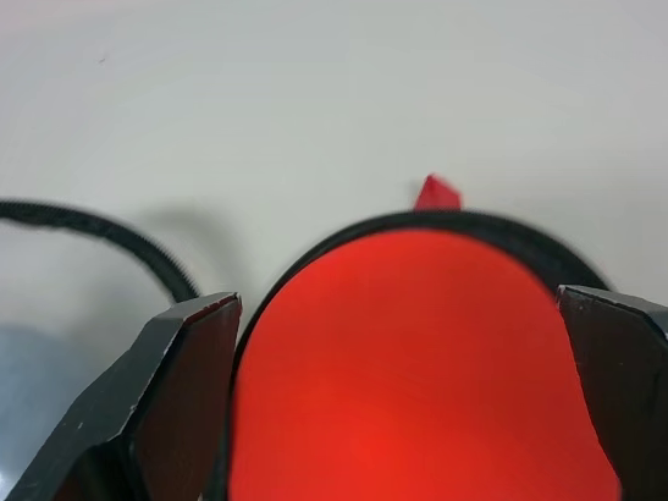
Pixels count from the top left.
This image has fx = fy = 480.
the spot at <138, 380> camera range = 64 millimetres
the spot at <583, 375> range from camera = 91 millimetres
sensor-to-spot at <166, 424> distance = 65 millimetres
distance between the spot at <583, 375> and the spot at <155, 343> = 77 millimetres
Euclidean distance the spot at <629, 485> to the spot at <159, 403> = 74 millimetres
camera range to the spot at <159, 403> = 64 millimetres
